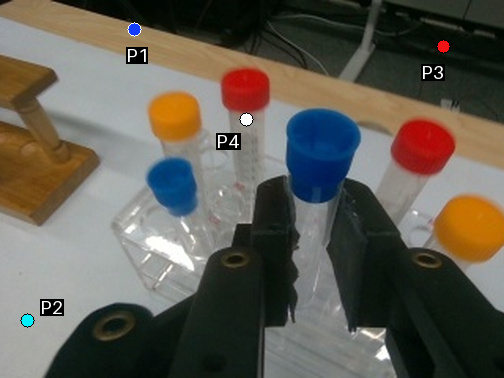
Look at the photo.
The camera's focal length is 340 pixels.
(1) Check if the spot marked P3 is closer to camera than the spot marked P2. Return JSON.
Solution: {"result": false}
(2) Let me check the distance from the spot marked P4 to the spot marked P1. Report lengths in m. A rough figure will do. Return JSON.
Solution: {"result_m": 0.41}
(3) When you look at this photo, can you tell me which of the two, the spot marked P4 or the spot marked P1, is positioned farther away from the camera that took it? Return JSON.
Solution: {"result": "spot marked P1"}
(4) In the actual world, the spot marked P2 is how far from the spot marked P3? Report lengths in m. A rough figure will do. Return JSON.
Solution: {"result_m": 1.96}
